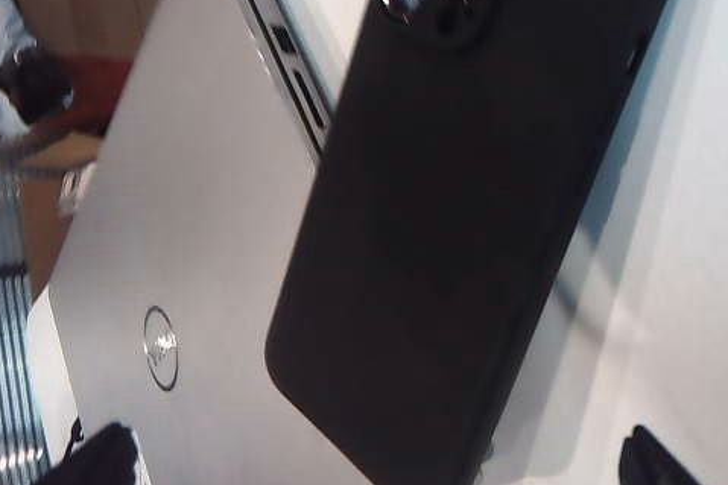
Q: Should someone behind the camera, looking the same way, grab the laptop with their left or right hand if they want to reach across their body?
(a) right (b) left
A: a
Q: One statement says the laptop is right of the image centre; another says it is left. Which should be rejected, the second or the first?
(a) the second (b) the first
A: b
